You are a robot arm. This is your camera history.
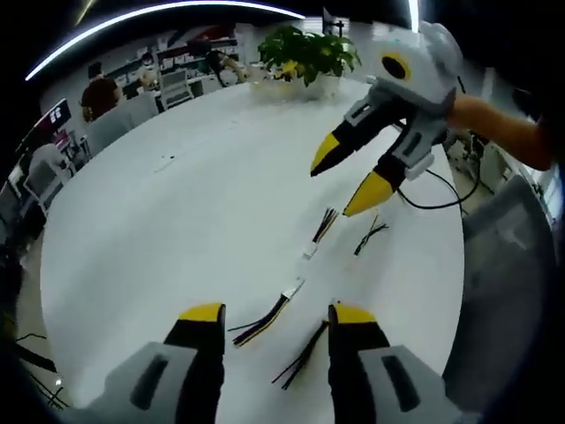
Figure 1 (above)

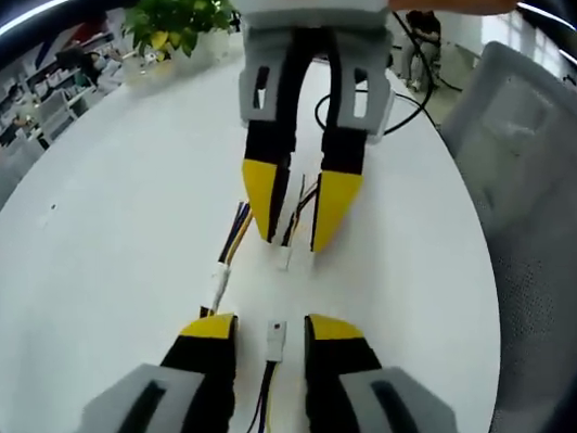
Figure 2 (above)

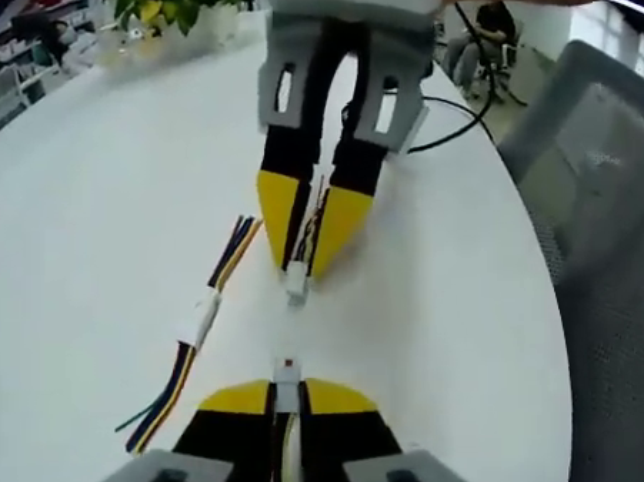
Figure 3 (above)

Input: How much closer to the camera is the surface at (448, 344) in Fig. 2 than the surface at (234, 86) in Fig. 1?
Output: 841 mm
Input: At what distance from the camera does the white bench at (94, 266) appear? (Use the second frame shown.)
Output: 166 mm
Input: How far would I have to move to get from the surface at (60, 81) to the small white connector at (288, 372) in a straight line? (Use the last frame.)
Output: 3793 mm
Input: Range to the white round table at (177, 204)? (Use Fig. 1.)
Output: 257 mm
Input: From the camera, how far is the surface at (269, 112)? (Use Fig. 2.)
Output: 113 mm
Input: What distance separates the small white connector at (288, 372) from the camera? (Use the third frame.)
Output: 123 mm
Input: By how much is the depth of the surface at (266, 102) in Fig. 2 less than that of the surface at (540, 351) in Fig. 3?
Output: 26 mm
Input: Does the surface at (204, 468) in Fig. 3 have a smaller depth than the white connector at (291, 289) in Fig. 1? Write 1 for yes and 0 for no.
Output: 1
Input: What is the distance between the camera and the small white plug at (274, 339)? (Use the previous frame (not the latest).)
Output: 128 mm
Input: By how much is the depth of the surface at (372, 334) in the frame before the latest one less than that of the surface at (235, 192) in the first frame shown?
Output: 146 mm
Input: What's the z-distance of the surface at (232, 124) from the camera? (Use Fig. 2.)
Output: 295 mm
